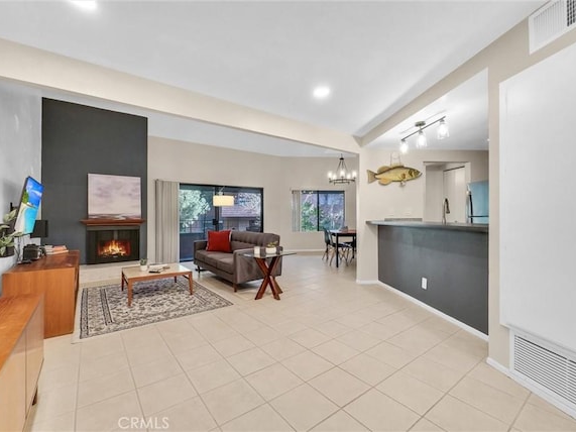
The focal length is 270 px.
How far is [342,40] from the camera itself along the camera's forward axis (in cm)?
219

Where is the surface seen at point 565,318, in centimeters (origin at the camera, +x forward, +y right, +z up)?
(172, 172, -64)

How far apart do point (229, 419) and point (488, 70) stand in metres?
3.24

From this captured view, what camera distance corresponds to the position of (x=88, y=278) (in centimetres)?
464

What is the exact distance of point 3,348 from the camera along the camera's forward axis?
1.03 metres

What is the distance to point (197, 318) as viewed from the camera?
3079 millimetres

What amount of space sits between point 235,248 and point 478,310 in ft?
12.6

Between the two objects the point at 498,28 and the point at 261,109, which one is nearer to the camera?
the point at 498,28

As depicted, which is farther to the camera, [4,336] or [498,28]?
[498,28]

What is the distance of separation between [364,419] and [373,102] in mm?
3209

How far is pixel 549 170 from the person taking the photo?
5.89 feet

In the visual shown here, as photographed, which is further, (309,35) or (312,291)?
(312,291)

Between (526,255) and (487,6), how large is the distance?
5.72 feet

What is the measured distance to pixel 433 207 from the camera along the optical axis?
6828 mm

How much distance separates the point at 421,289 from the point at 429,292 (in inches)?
6.3

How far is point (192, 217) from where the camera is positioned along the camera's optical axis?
692cm

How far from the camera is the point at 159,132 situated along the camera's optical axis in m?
6.13

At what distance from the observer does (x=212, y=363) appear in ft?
7.12

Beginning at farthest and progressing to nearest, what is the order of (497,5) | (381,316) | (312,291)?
1. (312,291)
2. (381,316)
3. (497,5)

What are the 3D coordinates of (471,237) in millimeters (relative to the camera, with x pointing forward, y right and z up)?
(2822, 1892, -224)

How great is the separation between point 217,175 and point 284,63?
199 inches

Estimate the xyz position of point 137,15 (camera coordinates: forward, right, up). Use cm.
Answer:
(190, -109, 145)

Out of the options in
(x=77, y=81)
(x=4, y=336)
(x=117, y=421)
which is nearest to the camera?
(x=4, y=336)
